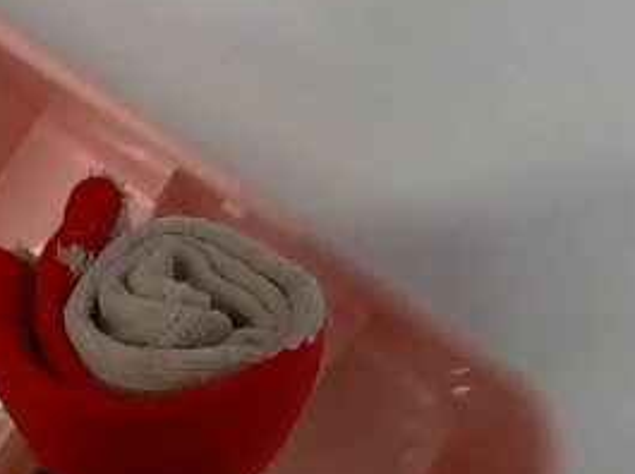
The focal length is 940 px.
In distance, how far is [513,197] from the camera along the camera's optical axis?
323 mm

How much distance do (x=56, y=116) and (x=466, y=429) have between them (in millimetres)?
166

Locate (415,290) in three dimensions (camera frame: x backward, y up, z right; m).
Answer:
(-0.317, -0.018, 0.032)

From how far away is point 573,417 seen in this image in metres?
0.319

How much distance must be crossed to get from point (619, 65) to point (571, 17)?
0.073ft

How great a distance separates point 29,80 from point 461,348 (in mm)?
137

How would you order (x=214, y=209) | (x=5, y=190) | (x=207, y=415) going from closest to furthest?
1. (x=207, y=415)
2. (x=214, y=209)
3. (x=5, y=190)

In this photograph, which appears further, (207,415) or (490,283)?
(490,283)

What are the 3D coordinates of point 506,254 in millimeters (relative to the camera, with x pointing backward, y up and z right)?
(-321, -7, 62)

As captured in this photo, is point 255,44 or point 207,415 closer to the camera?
point 207,415

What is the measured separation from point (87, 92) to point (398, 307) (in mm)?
96

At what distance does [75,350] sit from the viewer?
110 millimetres

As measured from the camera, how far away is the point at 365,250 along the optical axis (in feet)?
1.041

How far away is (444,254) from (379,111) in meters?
0.052

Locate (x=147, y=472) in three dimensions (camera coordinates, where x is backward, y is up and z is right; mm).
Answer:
(-103, -27, -19)

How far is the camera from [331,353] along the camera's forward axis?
0.313 m

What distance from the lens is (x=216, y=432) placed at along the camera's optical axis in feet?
0.343

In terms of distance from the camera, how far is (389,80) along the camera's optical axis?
32.3 centimetres

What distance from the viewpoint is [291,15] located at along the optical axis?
32.3 centimetres

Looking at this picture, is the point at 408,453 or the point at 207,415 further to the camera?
the point at 408,453

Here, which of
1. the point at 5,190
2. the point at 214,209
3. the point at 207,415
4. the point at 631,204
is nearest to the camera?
the point at 207,415

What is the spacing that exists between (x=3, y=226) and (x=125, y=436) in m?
0.220

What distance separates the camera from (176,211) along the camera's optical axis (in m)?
0.261
